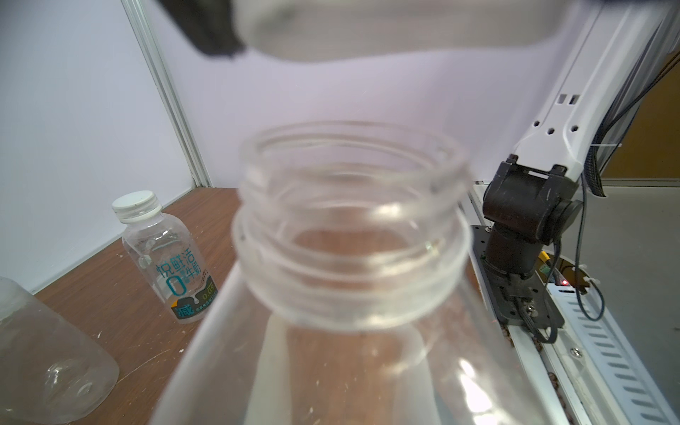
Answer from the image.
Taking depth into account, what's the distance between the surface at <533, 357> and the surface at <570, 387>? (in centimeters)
Just about 3.4 cm.

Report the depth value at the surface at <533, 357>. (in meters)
Close to 0.258 m.

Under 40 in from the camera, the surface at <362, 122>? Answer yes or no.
Yes

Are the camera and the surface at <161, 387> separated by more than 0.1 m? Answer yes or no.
Yes

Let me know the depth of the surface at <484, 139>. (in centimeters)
Its depth is about 52.5 cm.

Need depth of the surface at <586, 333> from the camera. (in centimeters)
Depth: 27.2 cm.

